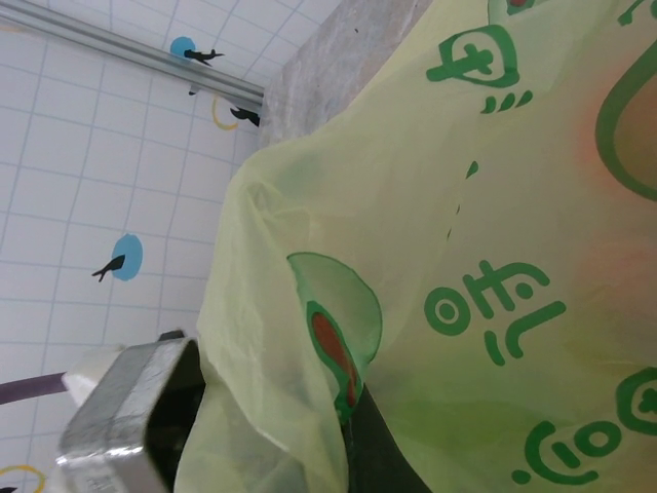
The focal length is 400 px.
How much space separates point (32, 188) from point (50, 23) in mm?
277

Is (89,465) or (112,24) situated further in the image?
(112,24)

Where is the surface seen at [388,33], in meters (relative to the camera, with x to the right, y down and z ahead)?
(0.060, -0.228, 0.425)

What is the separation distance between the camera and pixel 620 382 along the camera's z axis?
17.5cm

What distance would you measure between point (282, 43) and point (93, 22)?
0.328 m

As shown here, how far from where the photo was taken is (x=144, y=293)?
73.1 cm

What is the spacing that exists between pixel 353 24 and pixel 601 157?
402mm

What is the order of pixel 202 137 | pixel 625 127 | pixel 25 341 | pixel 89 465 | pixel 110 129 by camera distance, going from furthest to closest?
pixel 202 137 > pixel 110 129 > pixel 25 341 > pixel 625 127 > pixel 89 465

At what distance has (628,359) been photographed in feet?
0.578

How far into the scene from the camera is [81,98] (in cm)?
70.0

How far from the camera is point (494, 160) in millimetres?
214

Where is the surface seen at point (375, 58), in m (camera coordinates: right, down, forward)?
(0.048, -0.210, 0.444)

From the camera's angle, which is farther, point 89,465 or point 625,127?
point 625,127

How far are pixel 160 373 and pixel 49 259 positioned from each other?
0.691 meters

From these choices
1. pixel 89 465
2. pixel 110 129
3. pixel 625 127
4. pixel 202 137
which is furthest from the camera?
pixel 202 137

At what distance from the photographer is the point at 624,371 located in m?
0.176

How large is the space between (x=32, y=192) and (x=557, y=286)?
30.32 inches

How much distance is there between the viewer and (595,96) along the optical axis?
19.8cm

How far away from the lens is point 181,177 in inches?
30.64

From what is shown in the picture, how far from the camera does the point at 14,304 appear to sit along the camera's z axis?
0.636 metres

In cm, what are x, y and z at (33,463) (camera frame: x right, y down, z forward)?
(-47.7, 34.6, 63.5)

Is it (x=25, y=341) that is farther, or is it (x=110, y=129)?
(x=110, y=129)

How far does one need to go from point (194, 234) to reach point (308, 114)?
35.2cm
